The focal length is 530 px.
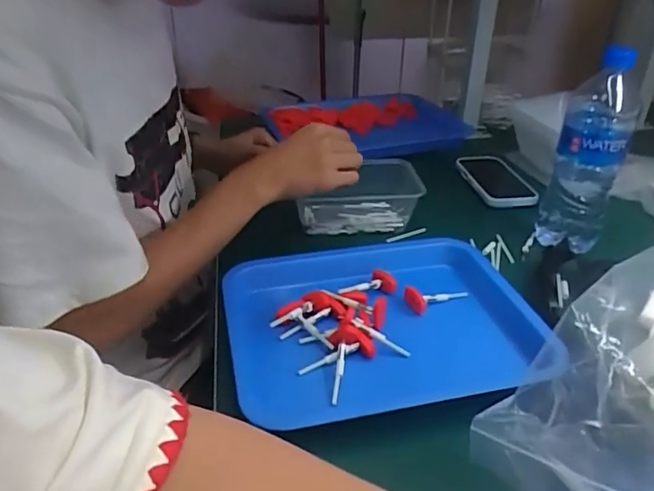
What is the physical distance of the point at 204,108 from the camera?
2144 millimetres

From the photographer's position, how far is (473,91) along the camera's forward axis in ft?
3.32

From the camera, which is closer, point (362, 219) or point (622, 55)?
point (622, 55)

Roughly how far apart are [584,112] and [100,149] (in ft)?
1.68

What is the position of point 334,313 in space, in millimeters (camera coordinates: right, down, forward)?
(7, 68, 531)

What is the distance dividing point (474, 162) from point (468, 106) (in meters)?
0.18

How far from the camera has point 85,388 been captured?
0.23 metres

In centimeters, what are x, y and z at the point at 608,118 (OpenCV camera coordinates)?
(30.0, -13.5, 56.8)

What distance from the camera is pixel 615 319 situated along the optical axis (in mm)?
425

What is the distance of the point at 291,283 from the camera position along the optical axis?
1.915 feet

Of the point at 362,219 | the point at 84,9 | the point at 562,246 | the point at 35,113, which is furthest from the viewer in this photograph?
the point at 362,219

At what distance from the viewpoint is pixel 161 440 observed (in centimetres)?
24.9

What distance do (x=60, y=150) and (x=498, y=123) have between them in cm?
83.2

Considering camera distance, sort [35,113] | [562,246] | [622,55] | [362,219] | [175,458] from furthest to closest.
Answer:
[362,219], [562,246], [622,55], [35,113], [175,458]

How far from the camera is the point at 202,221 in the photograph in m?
0.59

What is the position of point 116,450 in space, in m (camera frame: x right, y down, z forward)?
(-0.092, 0.089, 0.232)

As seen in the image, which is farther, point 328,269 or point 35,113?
point 328,269

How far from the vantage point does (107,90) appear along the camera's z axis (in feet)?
1.51

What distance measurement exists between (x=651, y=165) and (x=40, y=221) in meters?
0.84

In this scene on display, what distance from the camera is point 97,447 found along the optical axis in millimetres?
227

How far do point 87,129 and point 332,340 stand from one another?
280 mm

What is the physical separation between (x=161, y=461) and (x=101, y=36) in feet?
1.26

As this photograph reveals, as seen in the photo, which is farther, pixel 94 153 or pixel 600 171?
pixel 600 171
